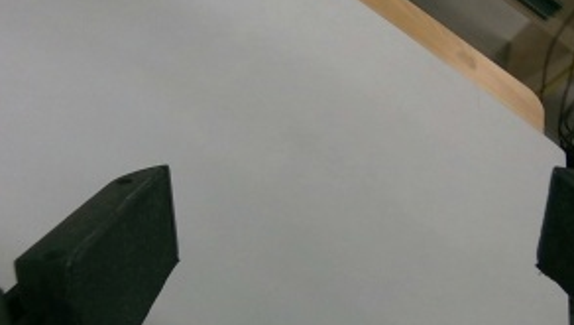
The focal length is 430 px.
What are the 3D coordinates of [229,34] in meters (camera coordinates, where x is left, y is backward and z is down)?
(0.037, -0.278, -0.082)

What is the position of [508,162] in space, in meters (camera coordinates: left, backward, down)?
(-0.173, -0.321, 0.000)

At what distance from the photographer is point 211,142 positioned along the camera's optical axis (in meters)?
0.229

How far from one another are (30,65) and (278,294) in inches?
6.37

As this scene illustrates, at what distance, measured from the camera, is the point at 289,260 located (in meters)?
0.210

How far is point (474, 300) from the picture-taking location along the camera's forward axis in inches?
9.37

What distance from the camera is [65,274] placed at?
0.063m

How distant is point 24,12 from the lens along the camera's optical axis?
0.230 metres

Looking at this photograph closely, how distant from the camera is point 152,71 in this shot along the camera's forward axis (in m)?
0.239

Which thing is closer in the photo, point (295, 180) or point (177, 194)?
point (177, 194)

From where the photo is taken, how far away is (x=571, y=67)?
120.7 cm

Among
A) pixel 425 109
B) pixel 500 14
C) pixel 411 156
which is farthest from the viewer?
pixel 500 14

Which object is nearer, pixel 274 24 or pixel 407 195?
pixel 407 195

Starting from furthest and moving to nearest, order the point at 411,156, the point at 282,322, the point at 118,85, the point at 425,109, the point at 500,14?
1. the point at 500,14
2. the point at 425,109
3. the point at 411,156
4. the point at 118,85
5. the point at 282,322

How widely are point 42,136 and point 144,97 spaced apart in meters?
0.051

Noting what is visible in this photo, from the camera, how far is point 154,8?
26.5cm

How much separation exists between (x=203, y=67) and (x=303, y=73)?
2.65 inches

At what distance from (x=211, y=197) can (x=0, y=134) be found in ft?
0.305

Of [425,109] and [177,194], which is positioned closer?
[177,194]

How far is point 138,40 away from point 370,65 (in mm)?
162

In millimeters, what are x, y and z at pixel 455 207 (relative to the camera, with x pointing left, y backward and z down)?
(-110, -272, 30)

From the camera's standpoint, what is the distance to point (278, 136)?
248 mm

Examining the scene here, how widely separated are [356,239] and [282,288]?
5.3 centimetres
